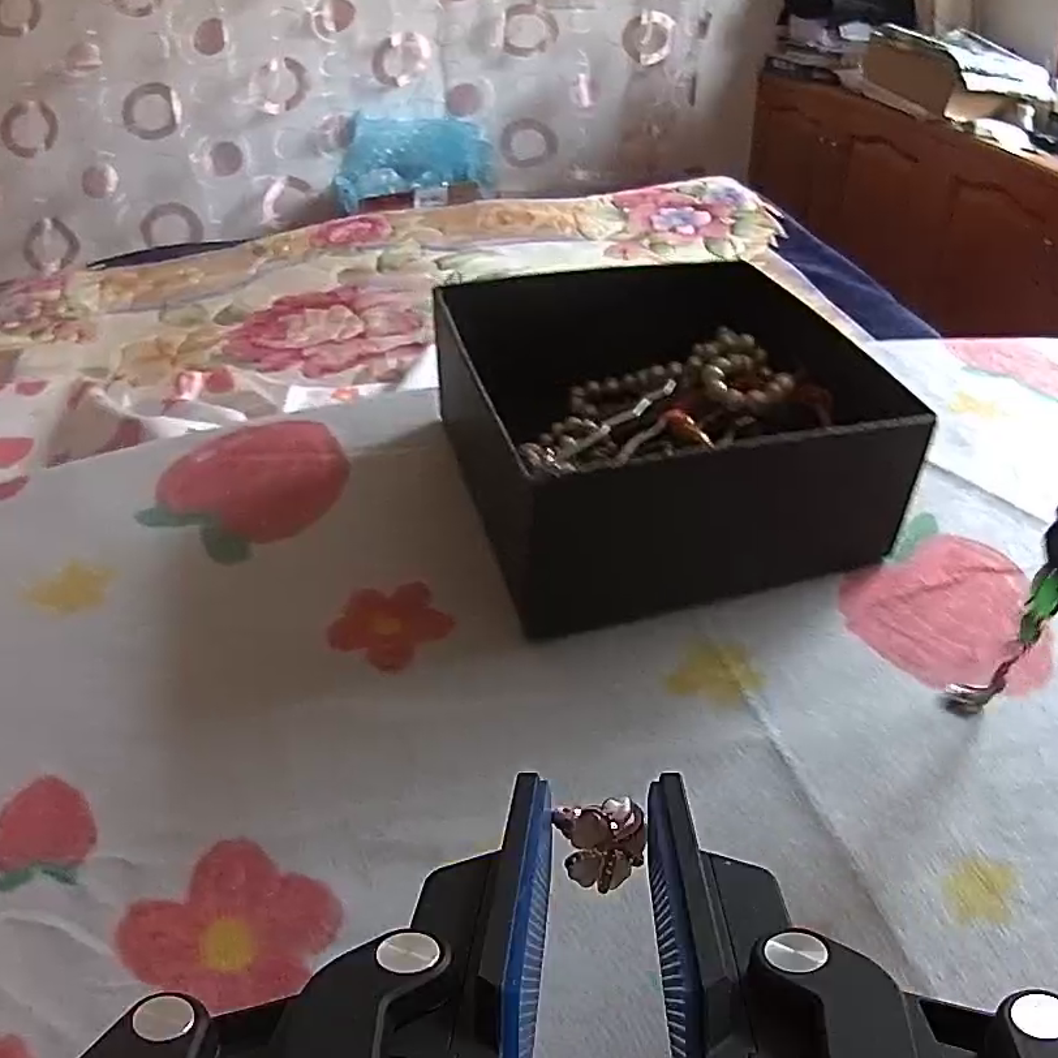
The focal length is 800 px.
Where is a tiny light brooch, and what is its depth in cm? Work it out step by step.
Position in the image: (600, 844)
Opposite edges: (596, 806), (611, 891)
Span in pixels = √((611 − 596)² + (891 − 806)²) = 86 px
True span ≈ 1.5 cm
Depth = focal length × true span / span in pixels = 800 × 1.5 / 86 = 14.0 cm
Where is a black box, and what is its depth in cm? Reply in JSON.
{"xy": [705, 521], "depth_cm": 21.7}
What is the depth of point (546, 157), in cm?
189.6
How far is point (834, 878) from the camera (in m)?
0.178
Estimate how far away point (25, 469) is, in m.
0.677
